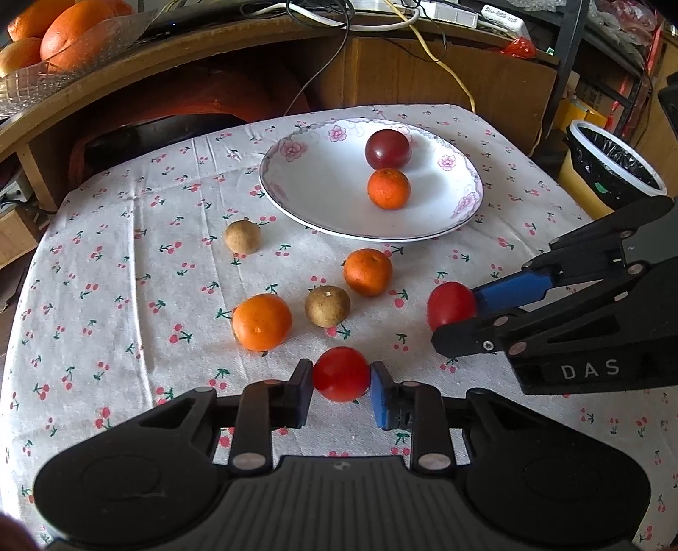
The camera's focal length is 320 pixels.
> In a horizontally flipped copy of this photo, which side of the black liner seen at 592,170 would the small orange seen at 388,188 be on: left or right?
Right.
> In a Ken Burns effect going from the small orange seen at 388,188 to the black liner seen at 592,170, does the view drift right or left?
Right.
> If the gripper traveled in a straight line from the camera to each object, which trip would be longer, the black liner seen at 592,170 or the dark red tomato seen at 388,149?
The black liner.
